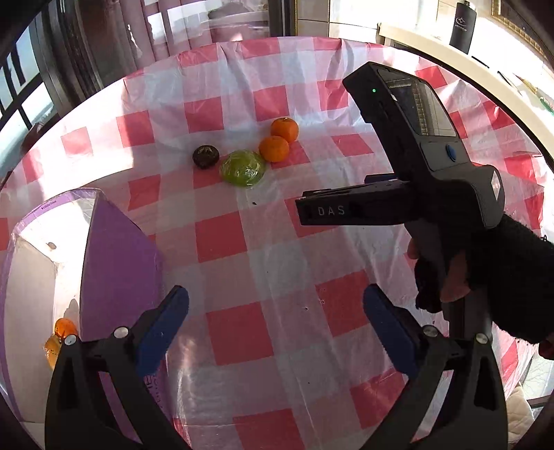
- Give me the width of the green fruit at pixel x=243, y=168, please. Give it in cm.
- 5.5 centimeters
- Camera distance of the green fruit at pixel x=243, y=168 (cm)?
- 25.8 centimeters
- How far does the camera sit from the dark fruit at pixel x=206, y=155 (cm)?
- 28.5 centimeters
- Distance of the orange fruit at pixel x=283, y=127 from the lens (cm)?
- 29.3 centimeters
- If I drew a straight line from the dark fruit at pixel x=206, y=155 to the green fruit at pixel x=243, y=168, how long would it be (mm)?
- 72 millimeters
